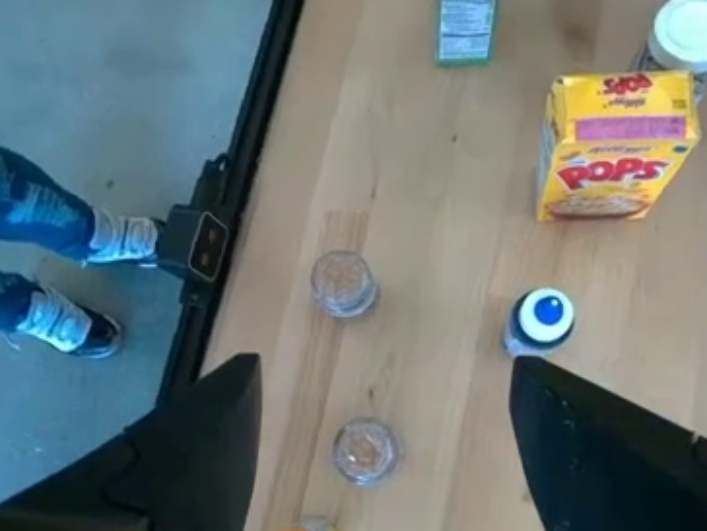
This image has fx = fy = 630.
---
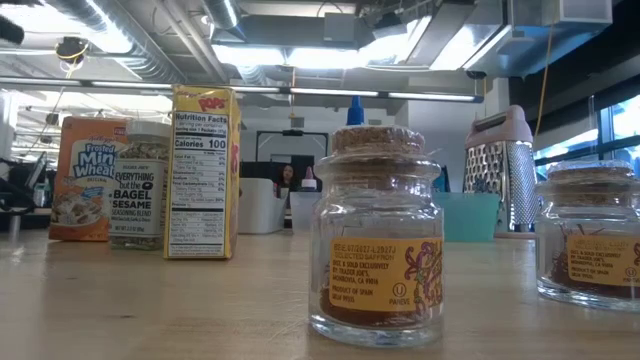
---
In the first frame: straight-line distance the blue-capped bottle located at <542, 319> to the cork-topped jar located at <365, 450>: 129 millimetres.
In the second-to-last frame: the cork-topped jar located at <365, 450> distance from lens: 376 millimetres.
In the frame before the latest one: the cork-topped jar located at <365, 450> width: 40 millimetres.
